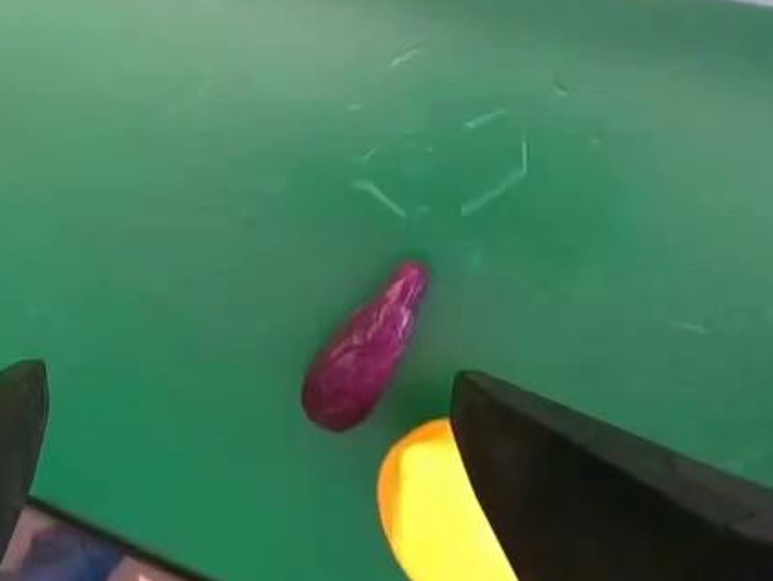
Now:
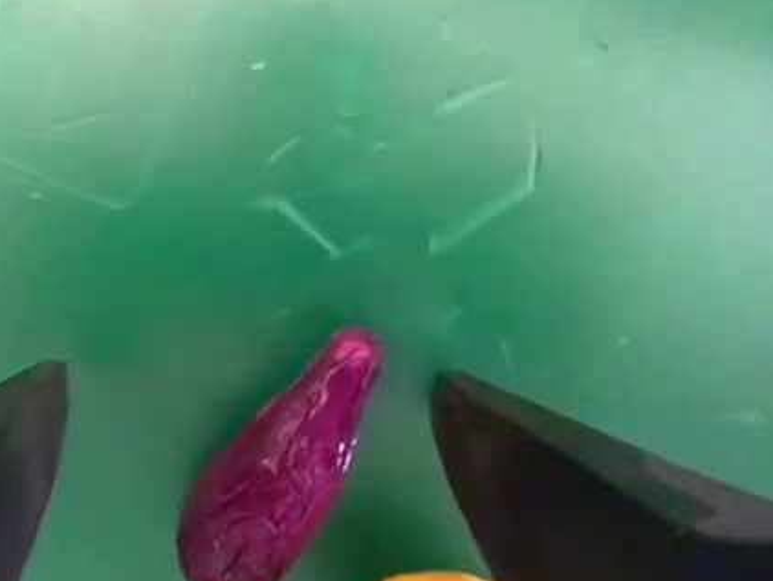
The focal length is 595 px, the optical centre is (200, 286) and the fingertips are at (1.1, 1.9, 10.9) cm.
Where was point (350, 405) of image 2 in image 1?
[409, 305]
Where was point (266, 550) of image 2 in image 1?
[357, 394]
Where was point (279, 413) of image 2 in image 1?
[365, 311]
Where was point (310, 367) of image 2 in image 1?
[386, 283]
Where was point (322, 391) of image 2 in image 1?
[391, 296]
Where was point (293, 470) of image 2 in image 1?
[374, 343]
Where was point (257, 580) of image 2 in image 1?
[351, 416]
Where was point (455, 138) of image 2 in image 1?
[475, 142]
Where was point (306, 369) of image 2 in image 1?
[384, 285]
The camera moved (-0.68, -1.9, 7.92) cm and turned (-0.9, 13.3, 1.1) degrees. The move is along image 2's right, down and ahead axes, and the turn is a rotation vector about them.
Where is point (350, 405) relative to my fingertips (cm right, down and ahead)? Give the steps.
In image 1: (409, 305)
Lens distortion: small
Corrected for the turn = (409, 305) rotated by (0.9, -13.3, -1.1) degrees = (263, 292)
Parallax in y = 292 − 405 = -113 px
Pixels from centre = 292 − 286 = 6 px
Depth = (focal length × move down − pixels from centre × move ahead) ÷ parallax = (595 × (-1.9) − 6 × 7.92) ÷ (-113) = (-1130.5 − 47.52) ÷ (-113) = -1178.02 ÷ (-113) = 10.4 cm
Right of the camera = (x − centre x) × depth ÷ focal length = (350 − 200) × 10.4 ÷ 595 = 2.6 cm
Down from the camera = (y − centre y) × depth ÷ focal length = (405 − 286) × 10.4 ÷ 595 = 2.1 cm
Offset = (right, down, depth) − fingertips = (2.6, 2.1, 10.4) − (1.1, 1.9, 10.9) = (1.5, 0.2, -0.5) cm
Is that point where the fingertips would close? yes
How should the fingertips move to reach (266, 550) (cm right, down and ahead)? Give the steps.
In image 1: (357, 394)
Lens distortion: small
Corrected for the turn = (357, 394) rotated by (0.9, -13.3, -1.1) degrees = (217, 379)
Parallax in y = 379 − 550 = -171 px
Pixels from centre = 379 − 286 = 93 px
Depth = (focal length × move down − pixels from centre × move ahead) ÷ parallax = (595 × (-1.9) − 93 × 7.92) ÷ (-171) = (-1130.5 − 736.56) ÷ (-171) = -1867.06 ÷ (-171) = 10.9 cm
Right of the camera = (x − centre x) × depth ÷ focal length = (266 − 200) × 10.9 ÷ 595 = 1.2 cm
Down from the camera = (y − centre y) × depth ÷ focal length = (550 − 286) × 10.9 ÷ 595 = 4.8 cm
Offset = (right, down, depth) − fingertips = (1.2, 4.8, 10.9) − (1.1, 1.9, 10.9) = (0.1, 2.9, 0.0) cm
Is that point where the fingertips would close? no
